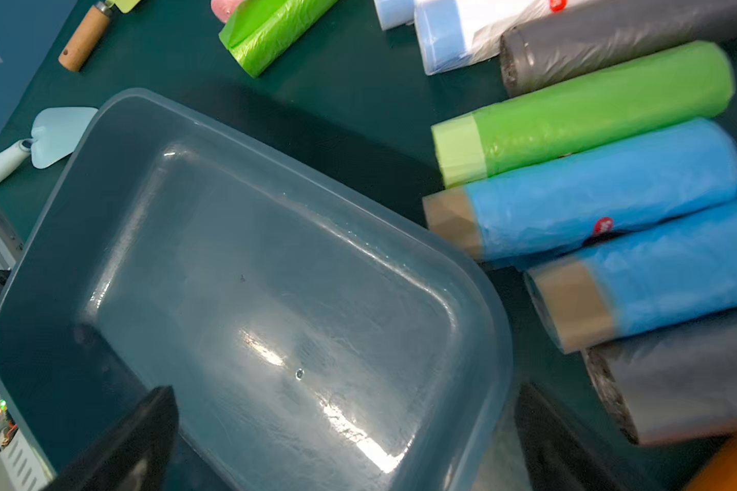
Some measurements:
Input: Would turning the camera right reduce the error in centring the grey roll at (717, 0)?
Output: yes
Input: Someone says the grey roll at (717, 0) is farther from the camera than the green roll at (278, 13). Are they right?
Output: no
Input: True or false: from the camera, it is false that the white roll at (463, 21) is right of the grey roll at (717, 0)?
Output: true
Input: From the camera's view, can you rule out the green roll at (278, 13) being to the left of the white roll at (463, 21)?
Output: no
